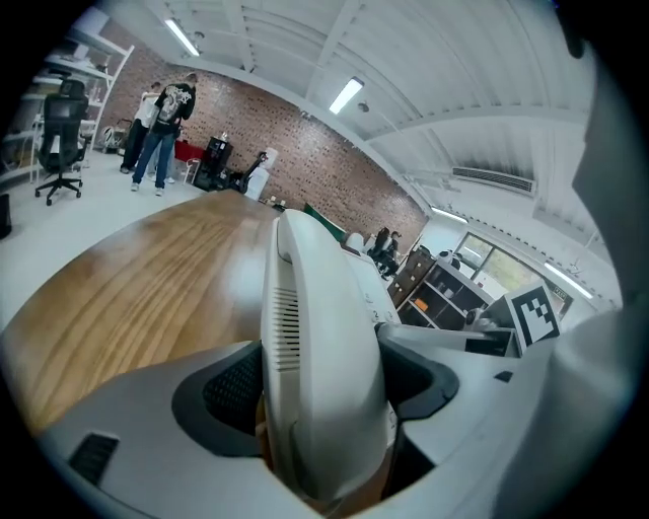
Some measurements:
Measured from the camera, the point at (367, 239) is 4370 millimetres away.
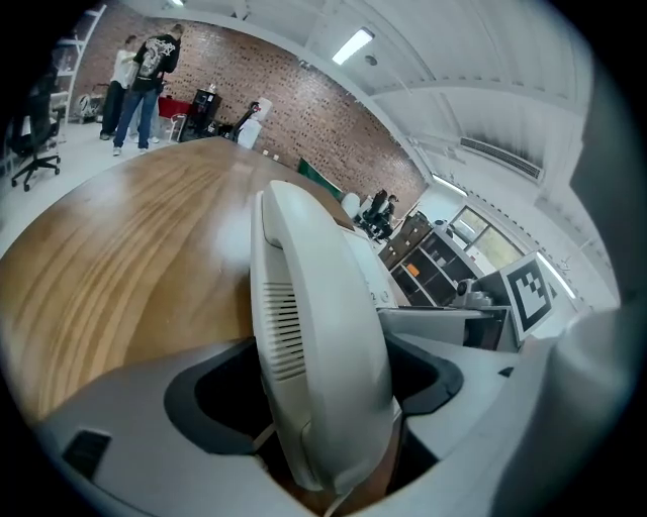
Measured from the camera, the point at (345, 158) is 3178 millimetres away.
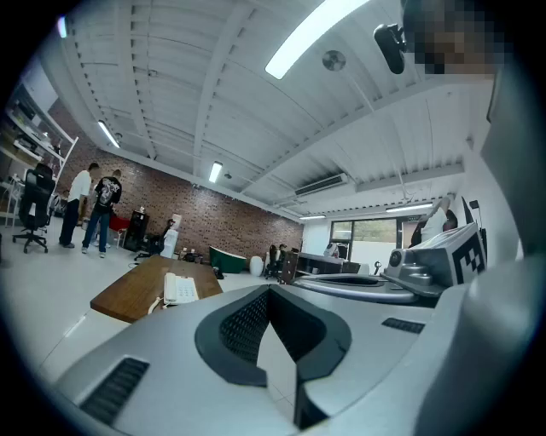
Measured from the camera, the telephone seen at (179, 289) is 487 millimetres away.
